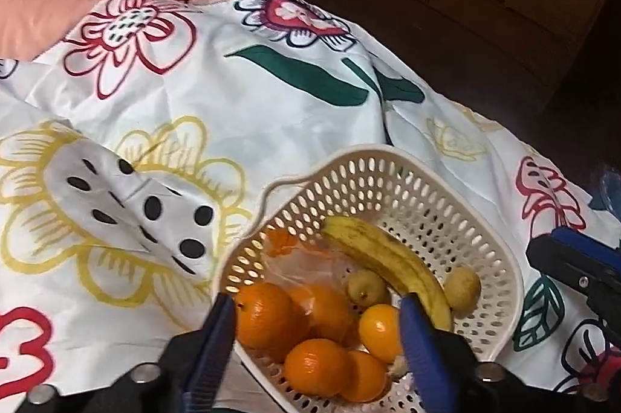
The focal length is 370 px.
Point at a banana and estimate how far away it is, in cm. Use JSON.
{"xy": [360, 239], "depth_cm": 25.8}
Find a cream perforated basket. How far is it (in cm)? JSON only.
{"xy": [377, 185], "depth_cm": 27.1}
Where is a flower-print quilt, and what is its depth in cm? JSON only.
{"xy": [45, 217], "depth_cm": 18.6}
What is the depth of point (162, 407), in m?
0.066
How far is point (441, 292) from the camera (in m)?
0.245
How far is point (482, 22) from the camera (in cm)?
147.0
